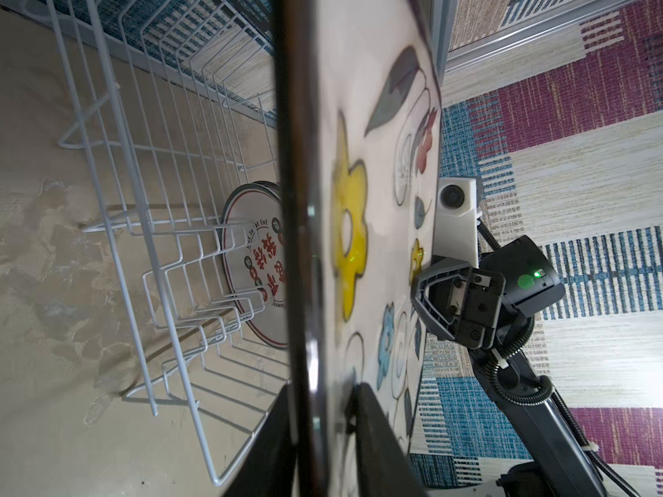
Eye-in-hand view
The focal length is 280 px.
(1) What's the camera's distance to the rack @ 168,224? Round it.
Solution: 34 cm
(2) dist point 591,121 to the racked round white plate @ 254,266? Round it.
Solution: 72 cm
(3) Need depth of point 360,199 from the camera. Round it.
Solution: 8 cm
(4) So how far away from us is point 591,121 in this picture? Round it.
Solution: 57 cm
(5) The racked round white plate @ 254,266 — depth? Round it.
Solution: 38 cm
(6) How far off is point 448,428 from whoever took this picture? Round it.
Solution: 77 cm
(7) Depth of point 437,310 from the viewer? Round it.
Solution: 25 cm
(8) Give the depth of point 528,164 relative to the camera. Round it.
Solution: 61 cm
